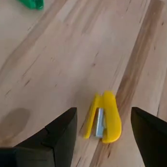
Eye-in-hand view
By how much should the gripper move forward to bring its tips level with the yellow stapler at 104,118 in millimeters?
7 mm
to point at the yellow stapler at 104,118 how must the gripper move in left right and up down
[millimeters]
left 1 mm, then down 8 mm
